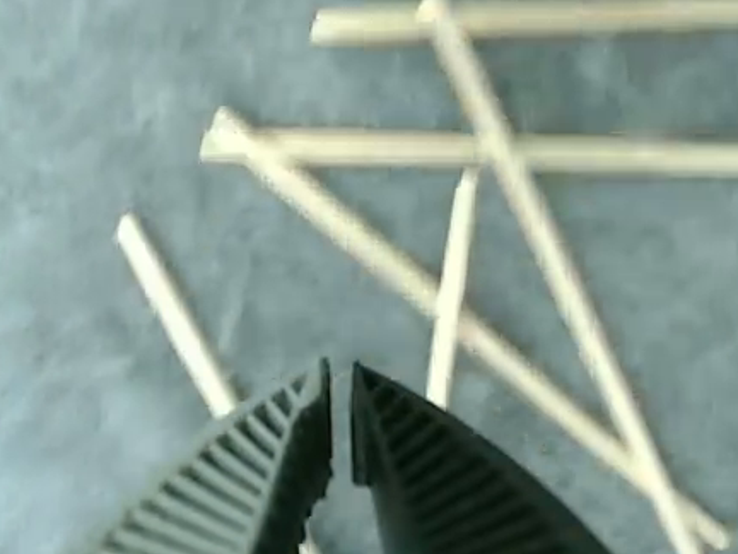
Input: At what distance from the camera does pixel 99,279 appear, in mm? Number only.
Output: 210
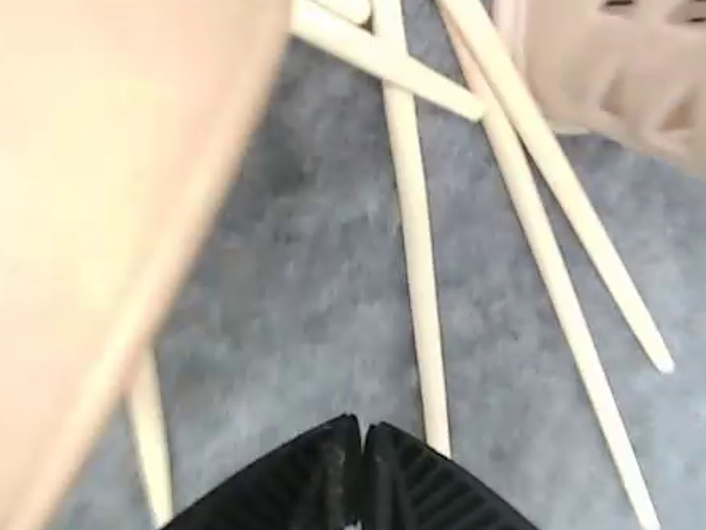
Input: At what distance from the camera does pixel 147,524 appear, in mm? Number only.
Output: 181
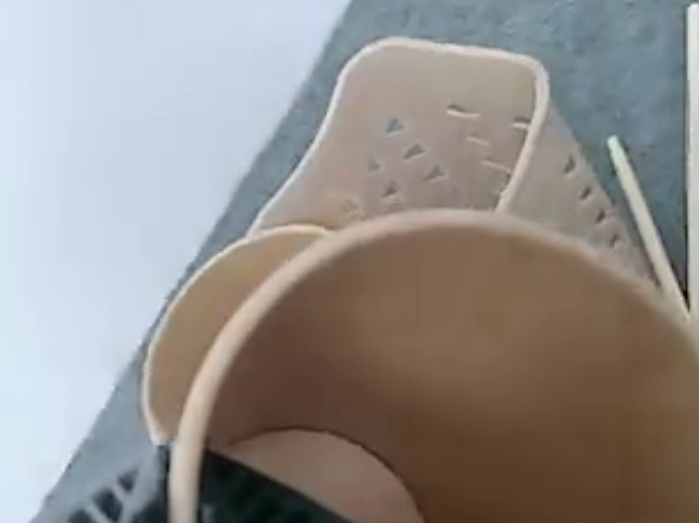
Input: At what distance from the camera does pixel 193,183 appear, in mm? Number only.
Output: 515
